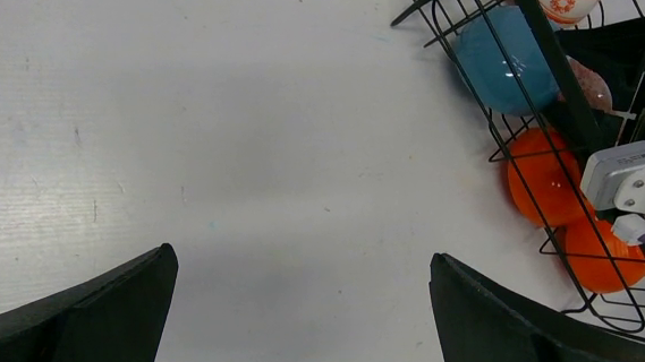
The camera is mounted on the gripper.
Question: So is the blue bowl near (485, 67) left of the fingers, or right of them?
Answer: Right.

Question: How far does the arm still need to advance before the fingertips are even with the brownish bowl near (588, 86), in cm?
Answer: About 22.9 centimeters.

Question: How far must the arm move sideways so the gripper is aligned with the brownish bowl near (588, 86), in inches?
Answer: Right by 8.9 inches.

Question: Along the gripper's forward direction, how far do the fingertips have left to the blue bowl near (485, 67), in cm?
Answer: About 28.7 centimeters.

